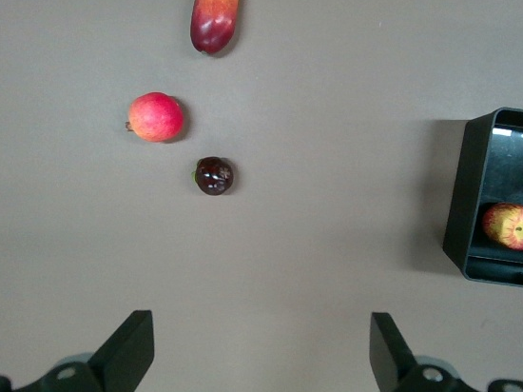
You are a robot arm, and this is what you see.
From where the picture was taken, the box located at (511, 163) is about 59.0 cm away.
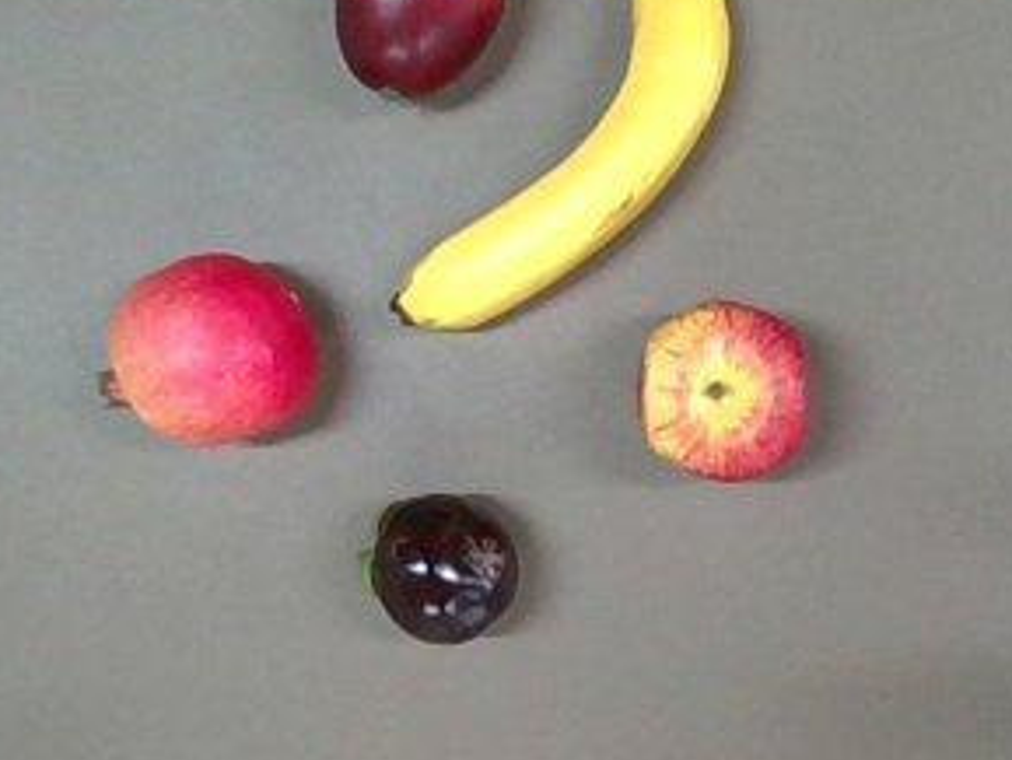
From where the picture was taken, the banana located at (527, 246) is about 53.2 cm away.
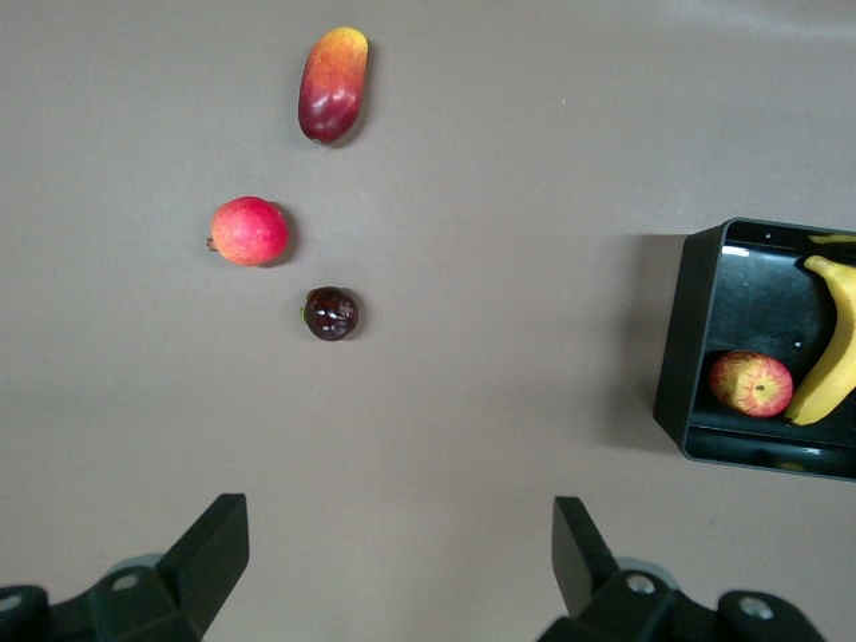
From where the picture was taken, the mango located at (335, 72) is about 53.0 cm away.
